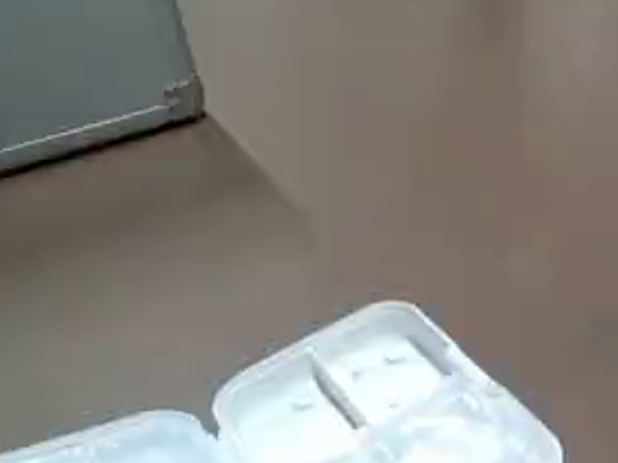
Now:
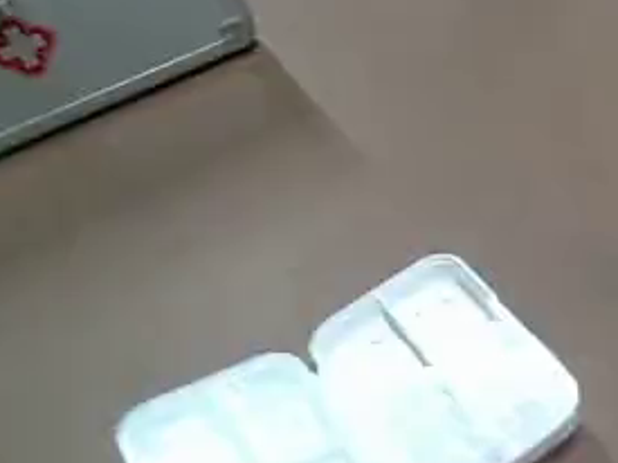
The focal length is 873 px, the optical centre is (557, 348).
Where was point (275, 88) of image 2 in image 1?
[220, 156]
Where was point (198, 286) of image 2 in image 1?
[87, 345]
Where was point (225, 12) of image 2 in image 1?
[173, 71]
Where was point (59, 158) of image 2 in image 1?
out of view
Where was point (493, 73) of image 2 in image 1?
[465, 145]
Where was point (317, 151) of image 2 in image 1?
[257, 213]
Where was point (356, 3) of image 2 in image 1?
[319, 84]
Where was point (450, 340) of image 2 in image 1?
[396, 399]
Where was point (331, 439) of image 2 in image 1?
out of view
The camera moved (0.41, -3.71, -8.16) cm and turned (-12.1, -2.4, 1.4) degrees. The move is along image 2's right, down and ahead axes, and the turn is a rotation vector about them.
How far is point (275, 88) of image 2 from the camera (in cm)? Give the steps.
Same point in image 1: (220, 156)
Lens distortion: small
With the camera's turn undone = (220, 156) rotated by (12.1, 2.4, -1.4) degrees = (232, -36)
Parallax in y = -36 - 88 = -124 px
Pixels from centre = -36 - 348 = -384 px
Depth = (focal length * move down - pixels from centre * move ahead) / parallax = (873 * (-3.71) - (-384) * (-8.16)) / (-124) = (-3238.83 - 3133.44) / (-124) = -6372.27 / (-124) = 51.4 cm
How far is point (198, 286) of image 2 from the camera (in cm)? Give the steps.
Same point in image 1: (87, 345)
Lens distortion: small
With the camera's turn undone = (87, 345) rotated by (12.1, 2.4, -1.4) degrees = (121, 171)
Parallax in y = 171 - 286 = -115 px
Pixels from centre = 171 - 348 = -177 px
Depth = (focal length * move down - pixels from centre * move ahead) / parallax = (873 * (-3.71) - (-177) * (-8.16)) / (-115) = (-3238.83 - 1444.32) / (-115) = -4683.15 / (-115) = 40.7 cm
